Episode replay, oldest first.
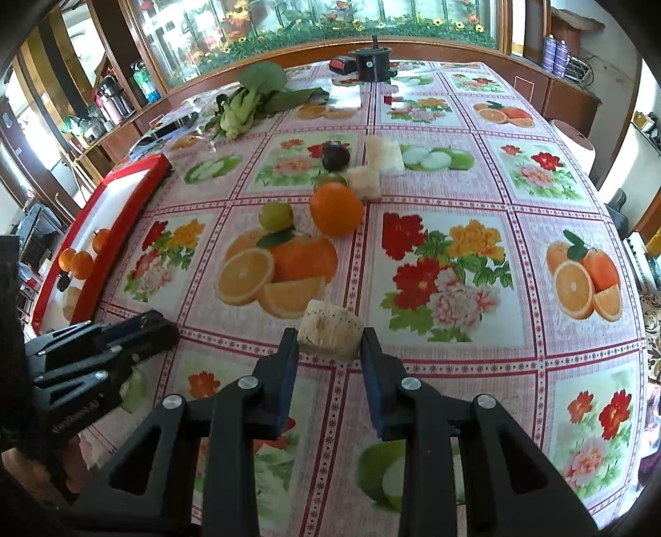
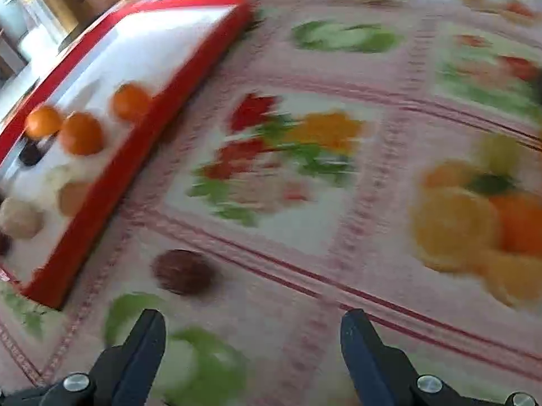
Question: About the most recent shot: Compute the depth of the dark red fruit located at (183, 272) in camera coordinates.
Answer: The picture puts the dark red fruit located at (183, 272) at a depth of 15.8 centimeters.

